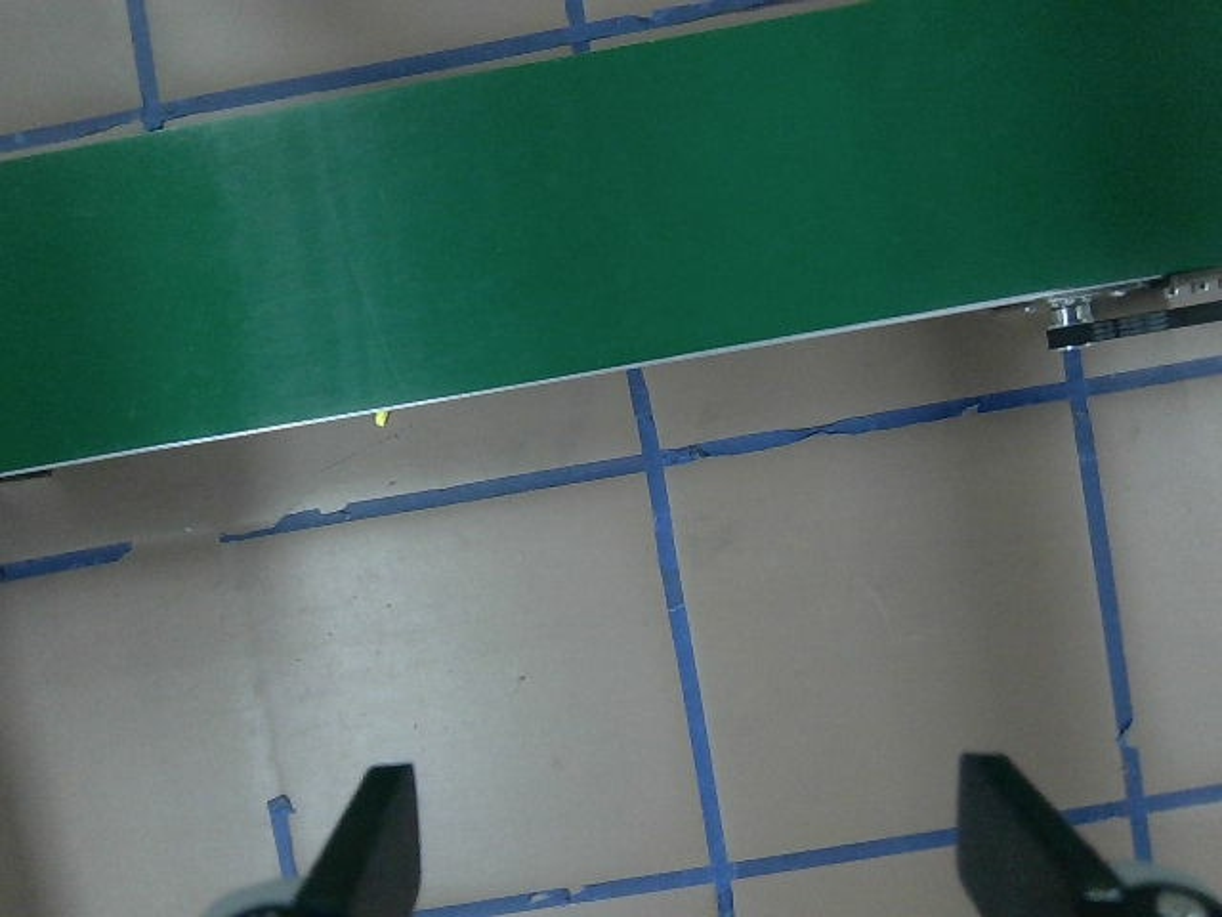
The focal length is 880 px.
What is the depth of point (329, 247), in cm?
42.1
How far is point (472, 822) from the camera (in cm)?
50.9
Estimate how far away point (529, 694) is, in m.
0.505
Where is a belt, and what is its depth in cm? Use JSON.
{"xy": [575, 230], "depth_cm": 41.9}
